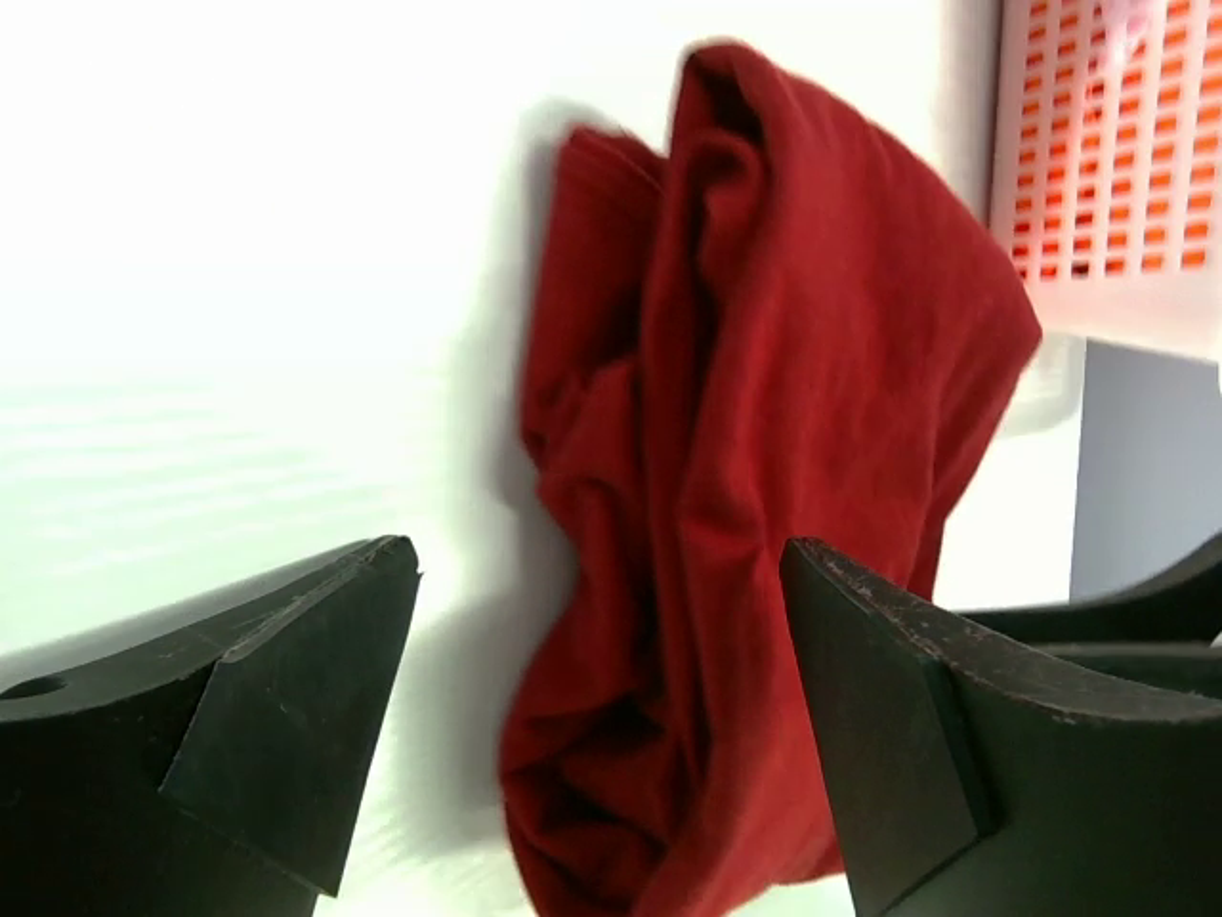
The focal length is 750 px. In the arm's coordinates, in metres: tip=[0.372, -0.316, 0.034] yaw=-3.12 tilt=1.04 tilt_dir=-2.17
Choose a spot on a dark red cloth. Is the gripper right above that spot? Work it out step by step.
Dark red cloth: at (783, 339)
Going straight down, the gripper lands at: (503, 531)
Error right in the picture ≈ 0.028 m
Error up in the picture ≈ 0.041 m
Picture right, in the arm's axes = (cos(yaw), sin(yaw)) = (cos(-3.12), sin(-3.12)) = (-1.000, -0.022)
Picture up, in the arm's axes = (-sin(yaw), cos(yaw)) = (0.022, -1.000)
Move = error right × picture right + error up × picture up = 0.028 × (-1.000, -0.022) + 0.041 × (0.022, -1.000) = (-0.027, -0.042) m
Goal = tip + move = (0.372, -0.316) + (-0.027, -0.042) = (0.345, -0.358) m
Length of the move = √((-0.027)² + (-0.042)²) = 0.050 m
Lined up (within 0.02 m)? 0.050 ≥ 0.02, so no
